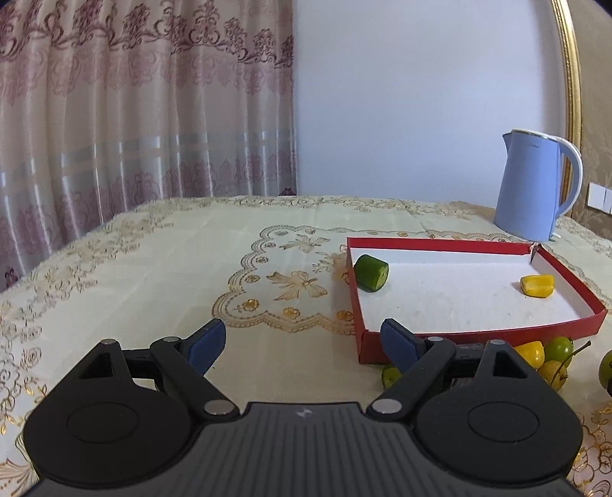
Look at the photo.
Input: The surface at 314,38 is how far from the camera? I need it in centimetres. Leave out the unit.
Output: 109.6
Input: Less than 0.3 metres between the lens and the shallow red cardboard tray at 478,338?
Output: Yes.
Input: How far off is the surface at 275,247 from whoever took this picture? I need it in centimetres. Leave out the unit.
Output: 42.8
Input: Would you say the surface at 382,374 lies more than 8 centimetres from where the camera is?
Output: Yes.
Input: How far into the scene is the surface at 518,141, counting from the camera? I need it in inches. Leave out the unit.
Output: 17.4
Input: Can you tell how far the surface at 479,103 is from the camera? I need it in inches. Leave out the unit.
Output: 34.7
